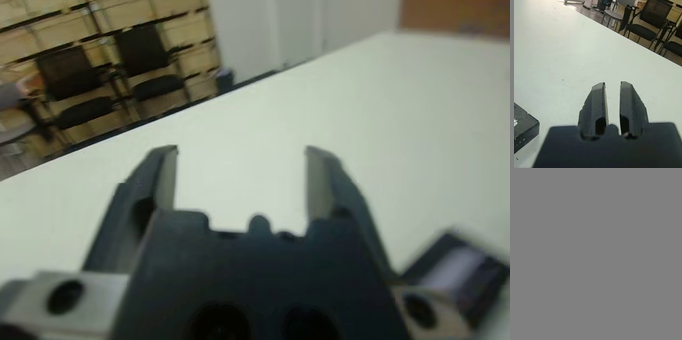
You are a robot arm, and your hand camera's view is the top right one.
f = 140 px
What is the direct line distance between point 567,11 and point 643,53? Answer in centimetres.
Close to 39 cm.
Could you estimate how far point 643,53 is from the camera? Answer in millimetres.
The depth is 533 mm.
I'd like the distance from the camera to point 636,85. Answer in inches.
Approximately 14 in.
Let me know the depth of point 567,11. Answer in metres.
Close to 0.68 m.
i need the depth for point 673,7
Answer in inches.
Maybe 95 in.
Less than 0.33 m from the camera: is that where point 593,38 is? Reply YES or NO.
NO
